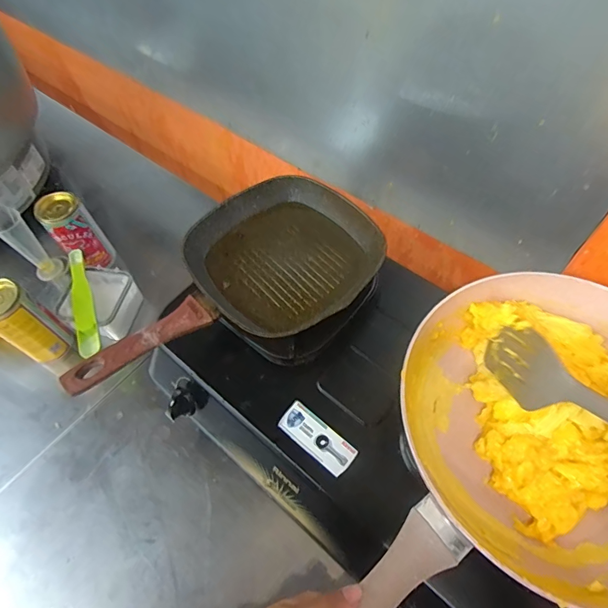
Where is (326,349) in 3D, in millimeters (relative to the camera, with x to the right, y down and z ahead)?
(29, 60, 546)

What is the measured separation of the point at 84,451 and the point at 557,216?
0.738m

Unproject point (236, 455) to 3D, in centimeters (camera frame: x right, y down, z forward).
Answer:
(-9.0, 20.2, 55.4)

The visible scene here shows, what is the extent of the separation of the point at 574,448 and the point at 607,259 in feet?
0.674

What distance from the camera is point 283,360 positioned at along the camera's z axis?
53.9 centimetres

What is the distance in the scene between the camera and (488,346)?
1.570 ft

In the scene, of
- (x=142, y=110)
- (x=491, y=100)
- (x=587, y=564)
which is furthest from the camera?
(x=142, y=110)

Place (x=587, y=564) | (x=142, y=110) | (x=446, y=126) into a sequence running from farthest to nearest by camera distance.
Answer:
(x=142, y=110)
(x=446, y=126)
(x=587, y=564)

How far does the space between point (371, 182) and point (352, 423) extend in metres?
0.469

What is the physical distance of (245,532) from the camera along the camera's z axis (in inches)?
21.49

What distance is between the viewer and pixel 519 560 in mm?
370

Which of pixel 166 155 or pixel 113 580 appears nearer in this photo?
pixel 113 580

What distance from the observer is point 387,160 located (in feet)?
2.353

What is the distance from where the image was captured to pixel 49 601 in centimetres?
51.8

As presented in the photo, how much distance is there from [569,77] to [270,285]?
411 mm

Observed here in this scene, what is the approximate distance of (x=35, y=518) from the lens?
0.571 metres

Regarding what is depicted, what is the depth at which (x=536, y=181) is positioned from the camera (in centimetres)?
53.9

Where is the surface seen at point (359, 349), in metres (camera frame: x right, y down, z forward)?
(0.073, 0.060, 0.547)

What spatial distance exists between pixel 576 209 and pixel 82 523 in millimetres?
768

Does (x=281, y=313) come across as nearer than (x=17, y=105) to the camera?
Yes

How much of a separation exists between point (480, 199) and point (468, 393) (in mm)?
306

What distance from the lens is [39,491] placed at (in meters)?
0.588

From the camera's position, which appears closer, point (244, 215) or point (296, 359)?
point (296, 359)
